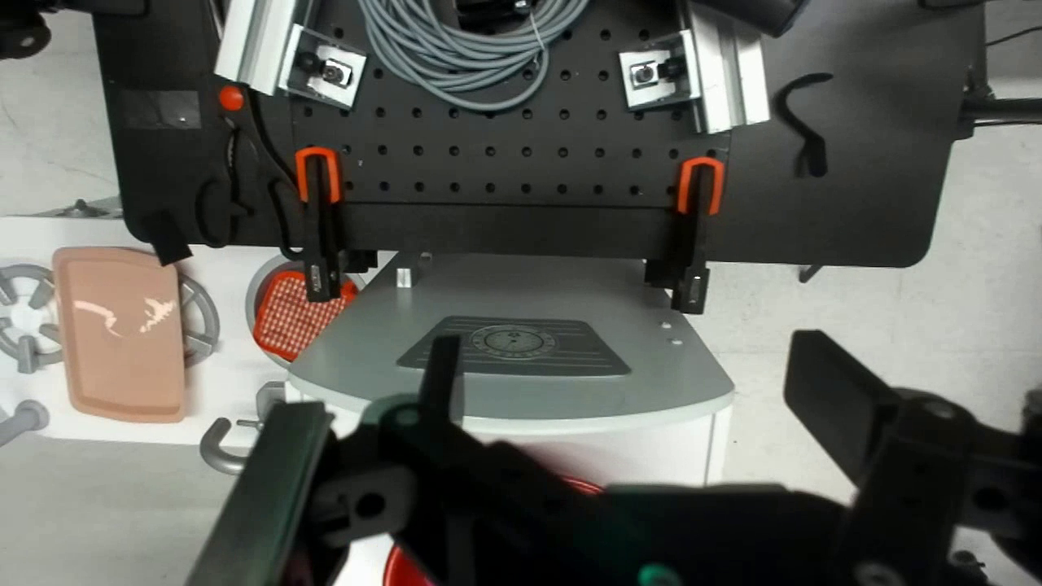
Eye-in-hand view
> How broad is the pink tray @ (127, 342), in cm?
14.9
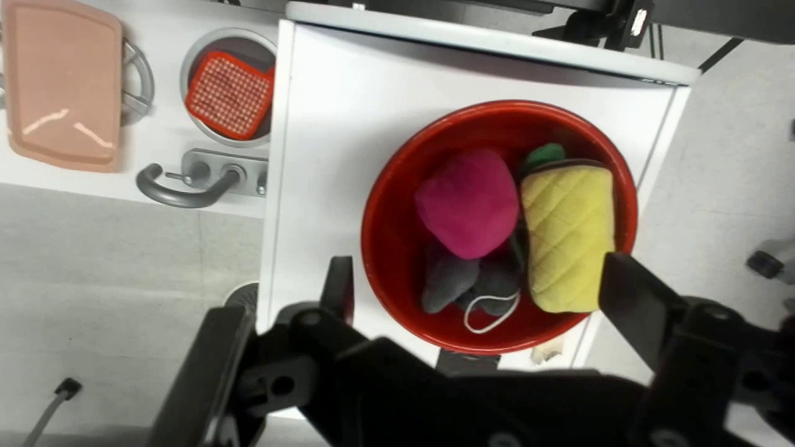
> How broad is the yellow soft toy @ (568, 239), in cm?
4.5
